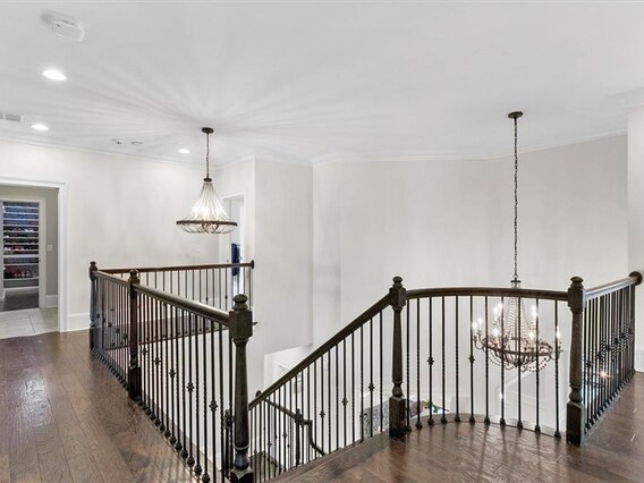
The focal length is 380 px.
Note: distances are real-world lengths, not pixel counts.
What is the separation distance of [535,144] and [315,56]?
13.2 feet

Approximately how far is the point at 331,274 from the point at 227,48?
436 cm

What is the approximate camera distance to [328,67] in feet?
10.2

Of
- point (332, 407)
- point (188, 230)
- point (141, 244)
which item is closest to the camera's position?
point (188, 230)

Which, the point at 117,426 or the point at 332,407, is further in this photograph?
the point at 332,407

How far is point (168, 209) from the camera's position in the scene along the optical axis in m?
6.31

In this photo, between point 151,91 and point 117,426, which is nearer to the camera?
point 117,426

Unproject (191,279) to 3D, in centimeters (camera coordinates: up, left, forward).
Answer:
(-65, 226, 646)

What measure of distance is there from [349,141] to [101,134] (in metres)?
3.34

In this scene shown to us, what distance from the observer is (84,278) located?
18.0 ft

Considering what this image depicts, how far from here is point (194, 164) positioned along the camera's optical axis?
21.6 feet

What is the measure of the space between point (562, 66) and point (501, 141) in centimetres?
232

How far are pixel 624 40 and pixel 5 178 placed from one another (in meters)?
6.72

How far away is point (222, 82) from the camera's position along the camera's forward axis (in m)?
3.38

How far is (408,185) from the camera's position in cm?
628

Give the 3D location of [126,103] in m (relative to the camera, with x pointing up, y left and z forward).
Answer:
(1.42, 2.02, 3.84)

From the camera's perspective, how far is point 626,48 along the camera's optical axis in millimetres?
2910

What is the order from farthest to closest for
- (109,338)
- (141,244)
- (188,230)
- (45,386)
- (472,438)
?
(141,244) > (188,230) > (109,338) > (45,386) > (472,438)

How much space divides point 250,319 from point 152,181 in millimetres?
5095

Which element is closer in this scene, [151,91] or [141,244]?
[151,91]

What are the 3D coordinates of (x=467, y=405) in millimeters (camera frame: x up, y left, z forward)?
(-2829, -2507, 6660)

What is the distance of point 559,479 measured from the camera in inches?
85.0

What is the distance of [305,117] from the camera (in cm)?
435
